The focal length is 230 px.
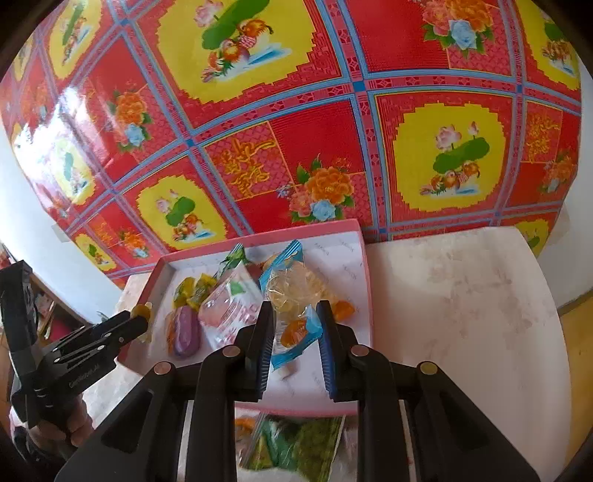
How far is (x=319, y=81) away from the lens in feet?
0.418

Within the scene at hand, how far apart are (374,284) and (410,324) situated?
0.052 m

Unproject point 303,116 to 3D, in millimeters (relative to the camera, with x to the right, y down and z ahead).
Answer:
(5, -98, 150)

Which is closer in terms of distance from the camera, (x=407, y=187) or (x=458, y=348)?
(x=458, y=348)

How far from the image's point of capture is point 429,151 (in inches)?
5.97

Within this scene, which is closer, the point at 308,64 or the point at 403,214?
the point at 308,64

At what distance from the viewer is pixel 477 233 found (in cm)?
18.8

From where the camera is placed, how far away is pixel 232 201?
0.718 ft

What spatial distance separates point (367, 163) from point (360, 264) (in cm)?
9.5

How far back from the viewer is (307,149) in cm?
17.1

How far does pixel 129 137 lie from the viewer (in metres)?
0.162

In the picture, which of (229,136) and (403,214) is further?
(403,214)

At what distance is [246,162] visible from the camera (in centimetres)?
18.6

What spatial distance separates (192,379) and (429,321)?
17.0cm

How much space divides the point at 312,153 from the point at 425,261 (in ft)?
0.468

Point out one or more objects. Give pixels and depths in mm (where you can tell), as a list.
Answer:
- purple sweet (185, 332): 205 mm
- box (365, 297)

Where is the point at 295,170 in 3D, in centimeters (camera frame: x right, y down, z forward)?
(-0.1, -6.7, 18.7)

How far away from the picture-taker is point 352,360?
0.074m
